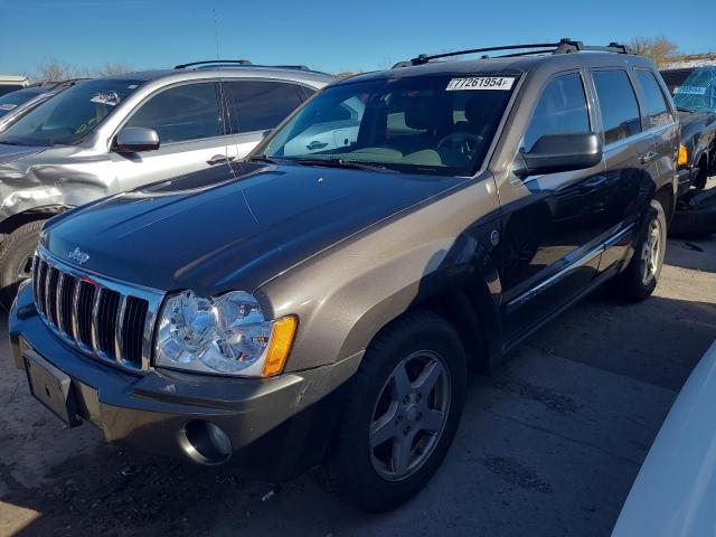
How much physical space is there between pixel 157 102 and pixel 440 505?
3950mm

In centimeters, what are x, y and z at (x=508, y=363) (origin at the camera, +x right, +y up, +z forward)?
(95, -60, 374)

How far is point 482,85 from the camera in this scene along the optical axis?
3.11 metres

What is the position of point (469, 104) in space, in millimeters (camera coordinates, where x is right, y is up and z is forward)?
(583, 859, 3092)

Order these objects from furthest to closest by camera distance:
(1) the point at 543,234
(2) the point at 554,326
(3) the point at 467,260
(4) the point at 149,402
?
(2) the point at 554,326 > (1) the point at 543,234 > (3) the point at 467,260 > (4) the point at 149,402

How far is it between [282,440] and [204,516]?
0.83 metres

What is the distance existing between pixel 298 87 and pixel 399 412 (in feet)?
14.3

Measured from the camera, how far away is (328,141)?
3.56m

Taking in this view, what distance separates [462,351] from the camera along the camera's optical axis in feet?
8.53

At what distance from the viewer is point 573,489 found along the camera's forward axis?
260cm

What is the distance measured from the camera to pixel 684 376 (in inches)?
140

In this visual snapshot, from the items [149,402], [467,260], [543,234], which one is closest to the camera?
[149,402]

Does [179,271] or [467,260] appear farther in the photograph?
[467,260]

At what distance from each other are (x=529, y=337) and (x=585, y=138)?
108 cm

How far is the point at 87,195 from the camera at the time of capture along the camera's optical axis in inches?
175

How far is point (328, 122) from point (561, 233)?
5.12ft

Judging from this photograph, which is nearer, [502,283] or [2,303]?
[502,283]

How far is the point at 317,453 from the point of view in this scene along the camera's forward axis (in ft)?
6.73

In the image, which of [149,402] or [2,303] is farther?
[2,303]

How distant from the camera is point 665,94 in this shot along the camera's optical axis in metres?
4.74

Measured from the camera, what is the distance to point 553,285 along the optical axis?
3.27m

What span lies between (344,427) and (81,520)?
126 centimetres

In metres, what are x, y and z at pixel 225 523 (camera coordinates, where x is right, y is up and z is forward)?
(-0.55, -1.06, 2.45)
